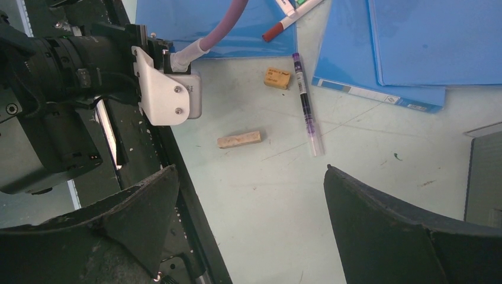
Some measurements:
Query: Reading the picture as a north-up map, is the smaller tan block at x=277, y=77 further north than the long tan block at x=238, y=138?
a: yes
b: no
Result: a
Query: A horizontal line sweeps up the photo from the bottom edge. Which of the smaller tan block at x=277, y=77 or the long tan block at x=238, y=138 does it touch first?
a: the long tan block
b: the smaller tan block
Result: a
